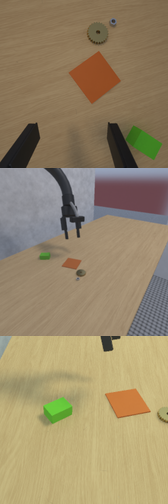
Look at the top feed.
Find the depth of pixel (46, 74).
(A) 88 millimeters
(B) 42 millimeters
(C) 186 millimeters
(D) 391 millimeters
C
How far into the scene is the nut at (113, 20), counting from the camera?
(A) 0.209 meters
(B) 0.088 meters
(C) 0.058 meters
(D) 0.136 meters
A
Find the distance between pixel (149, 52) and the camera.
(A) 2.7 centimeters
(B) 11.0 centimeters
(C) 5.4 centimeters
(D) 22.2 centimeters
D
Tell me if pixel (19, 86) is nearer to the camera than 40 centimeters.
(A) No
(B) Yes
B
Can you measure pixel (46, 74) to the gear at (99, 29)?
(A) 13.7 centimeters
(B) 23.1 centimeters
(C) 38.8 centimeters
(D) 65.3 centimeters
A
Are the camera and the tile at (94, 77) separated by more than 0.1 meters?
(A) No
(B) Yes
B
